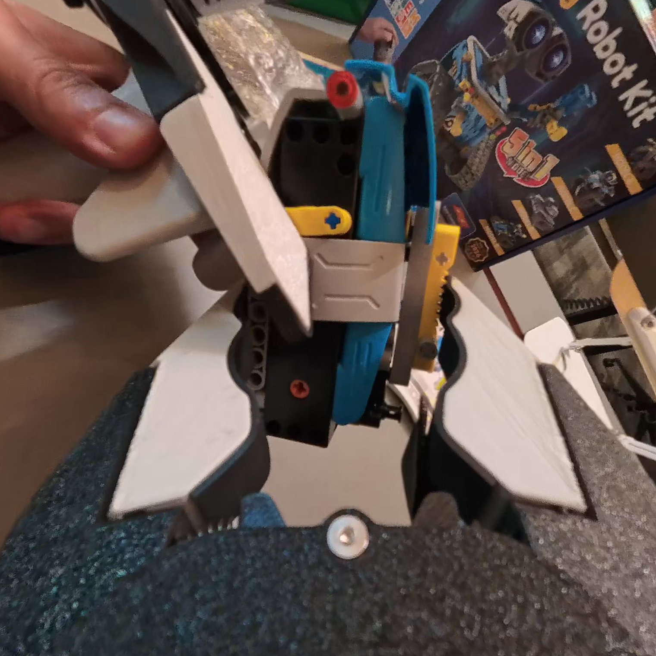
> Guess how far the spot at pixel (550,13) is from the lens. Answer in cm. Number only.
26.4
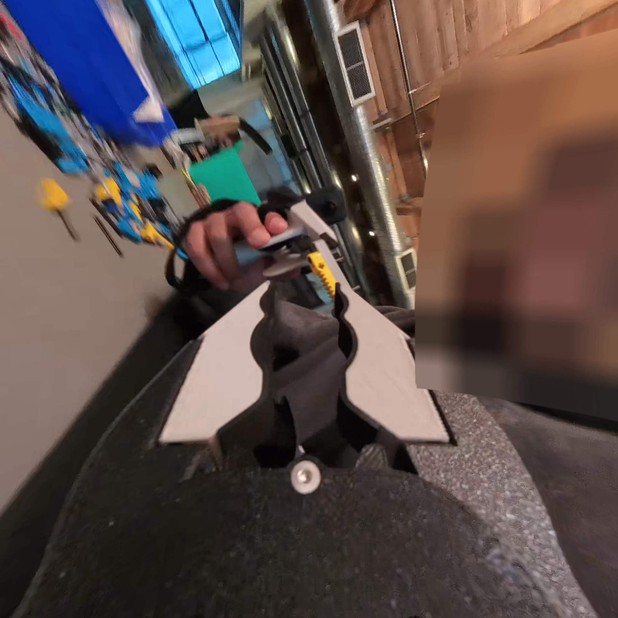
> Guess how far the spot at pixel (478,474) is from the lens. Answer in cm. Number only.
5.6
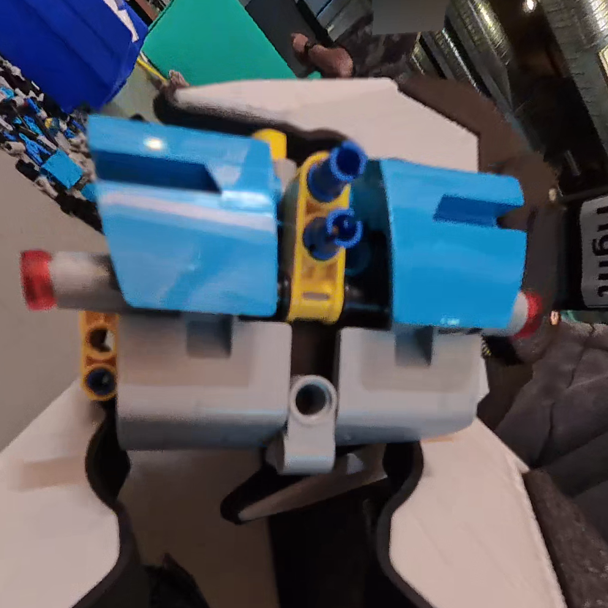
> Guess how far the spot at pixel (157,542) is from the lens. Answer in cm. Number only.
19.7
